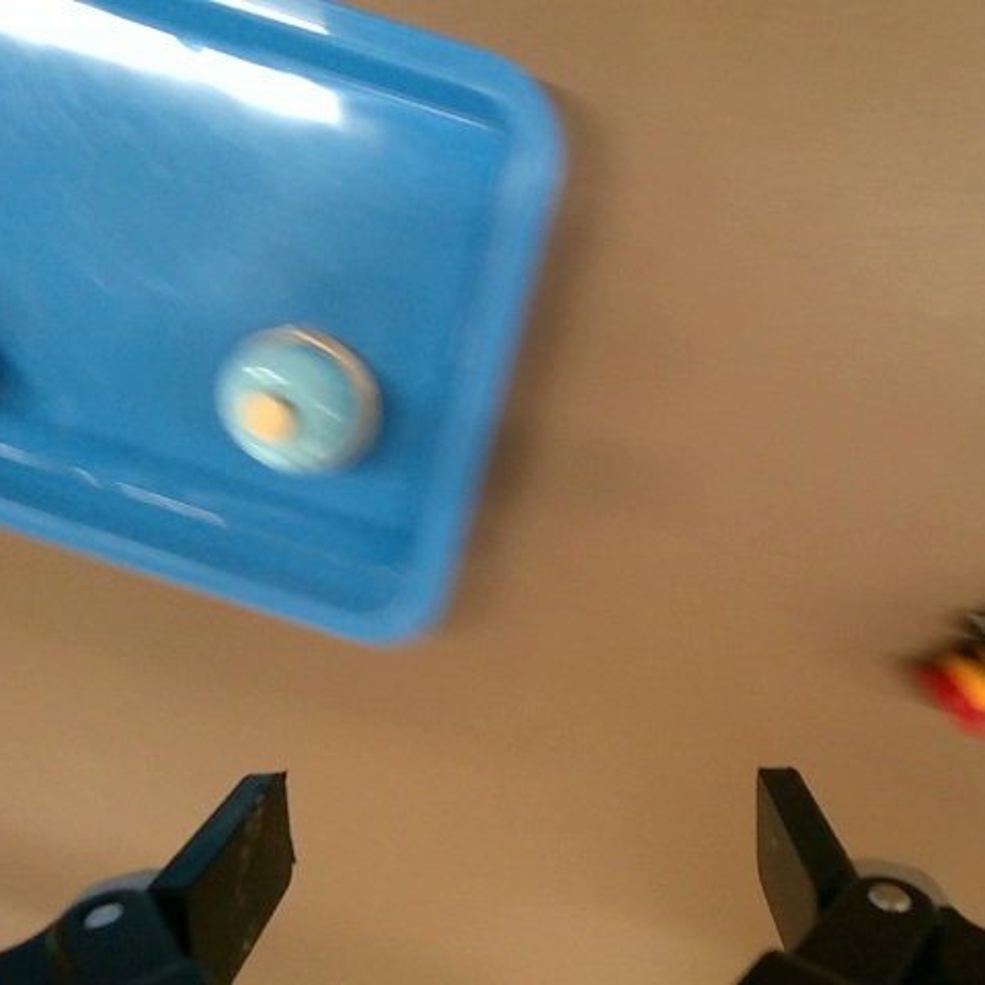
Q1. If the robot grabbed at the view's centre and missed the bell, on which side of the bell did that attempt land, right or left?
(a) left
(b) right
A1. b

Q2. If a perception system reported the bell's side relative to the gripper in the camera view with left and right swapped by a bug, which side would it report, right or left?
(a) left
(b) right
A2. b

